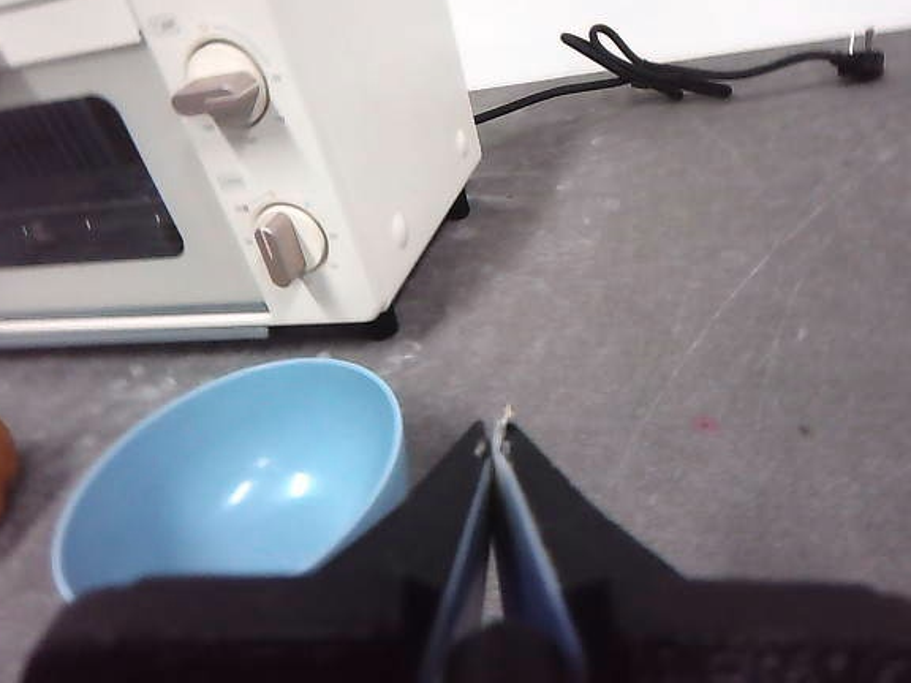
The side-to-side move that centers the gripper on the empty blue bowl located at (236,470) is 0.11 m left.
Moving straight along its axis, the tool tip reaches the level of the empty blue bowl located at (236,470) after 0.14 m.
